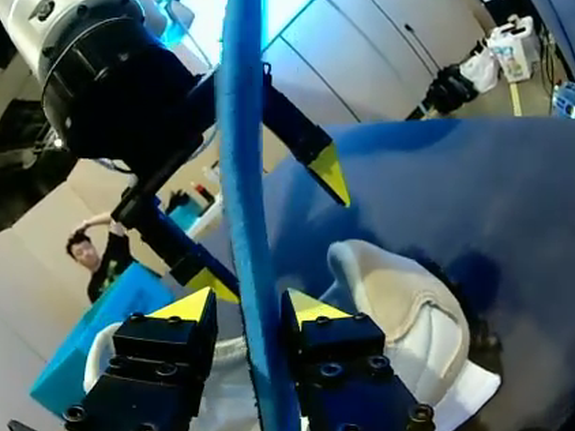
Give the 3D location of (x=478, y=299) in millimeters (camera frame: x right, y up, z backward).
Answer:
(135, -62, -164)

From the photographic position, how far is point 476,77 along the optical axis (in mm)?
1602

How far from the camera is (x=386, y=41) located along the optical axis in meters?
1.887

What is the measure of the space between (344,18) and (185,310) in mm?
2312

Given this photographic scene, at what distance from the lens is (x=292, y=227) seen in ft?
1.672

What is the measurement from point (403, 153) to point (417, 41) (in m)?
2.179

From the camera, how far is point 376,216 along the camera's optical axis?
341 mm

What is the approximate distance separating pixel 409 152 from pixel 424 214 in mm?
143

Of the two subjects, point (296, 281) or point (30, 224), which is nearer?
point (296, 281)

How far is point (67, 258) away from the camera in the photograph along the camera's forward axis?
6.695 ft

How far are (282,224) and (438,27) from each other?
241.0cm

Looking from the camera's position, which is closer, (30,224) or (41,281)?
(41,281)

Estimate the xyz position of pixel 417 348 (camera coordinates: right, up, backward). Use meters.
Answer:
(0.051, -0.052, -0.095)

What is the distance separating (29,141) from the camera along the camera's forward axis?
12.437 ft

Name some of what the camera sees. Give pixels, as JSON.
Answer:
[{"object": "blue insole", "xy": [252, 160]}]

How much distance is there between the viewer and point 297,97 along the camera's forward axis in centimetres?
199.9

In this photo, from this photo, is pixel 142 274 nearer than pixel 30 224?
Yes

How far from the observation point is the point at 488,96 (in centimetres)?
155.5
